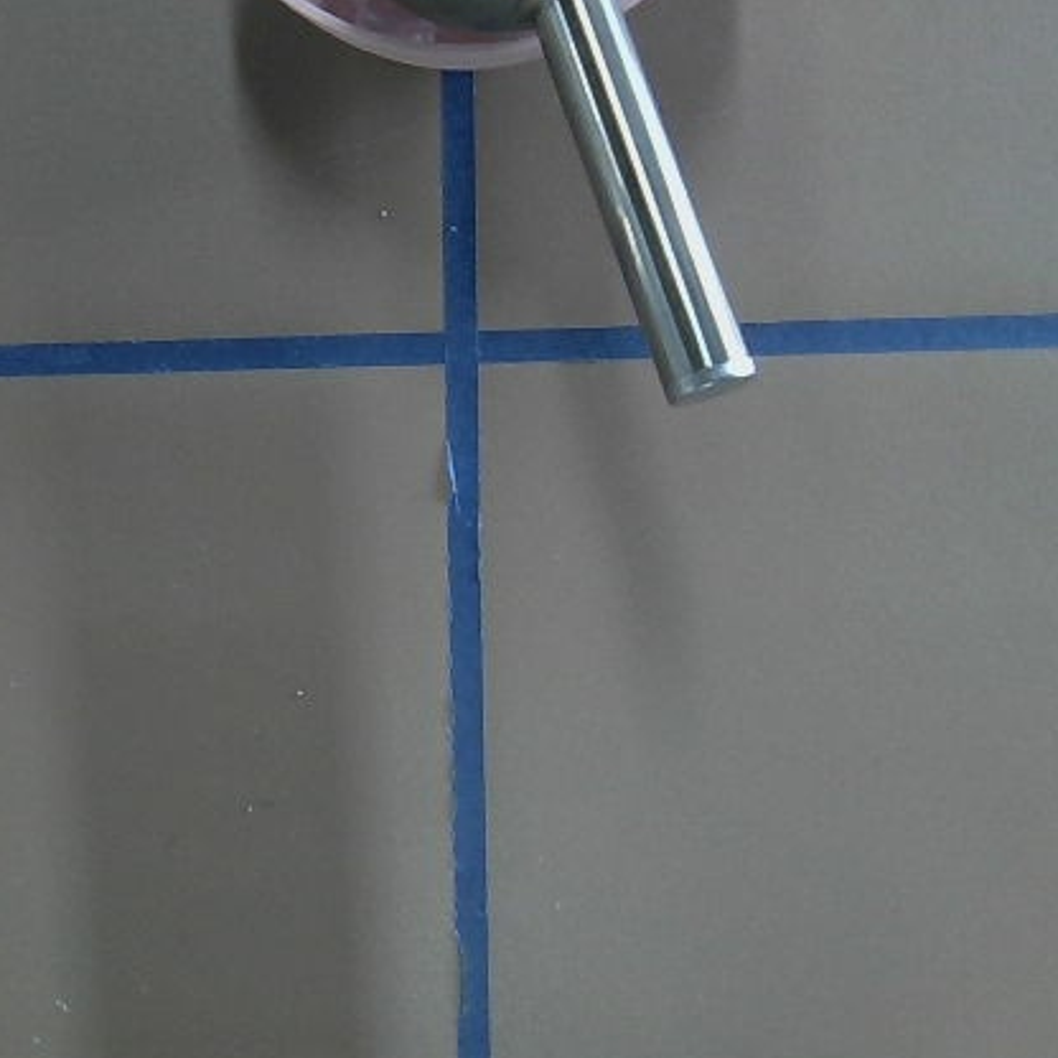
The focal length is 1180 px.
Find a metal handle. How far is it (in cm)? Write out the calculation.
Location: (639, 186)
Edge pixels: (598, 199), (677, 170)
Apparent span = √((677 - 598)² + (199 - 170)²) = 84 px
Real span ≈ 1.7 cm
Depth = focal length × real span / apparent span = 1180 × 1.7 / 84 = 23.9 cm
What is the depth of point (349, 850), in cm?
35.8
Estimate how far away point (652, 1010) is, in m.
0.352
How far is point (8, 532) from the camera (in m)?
0.364
